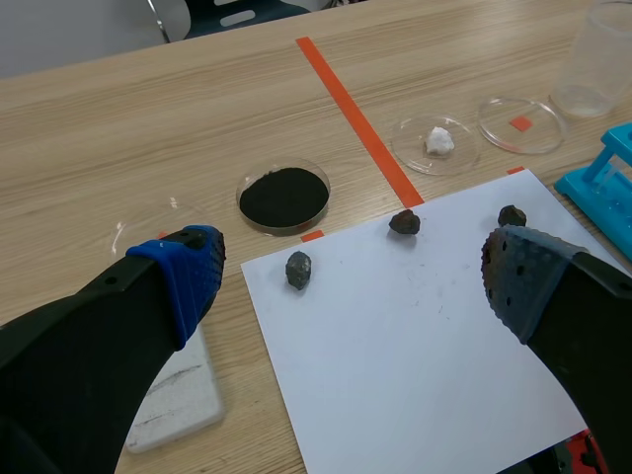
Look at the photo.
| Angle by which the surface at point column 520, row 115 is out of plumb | 90° |
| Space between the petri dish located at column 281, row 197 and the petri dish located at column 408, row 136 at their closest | 0.08 meters |
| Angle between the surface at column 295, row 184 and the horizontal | 2° |
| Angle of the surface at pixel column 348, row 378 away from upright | 90° |
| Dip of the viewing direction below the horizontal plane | 54° |
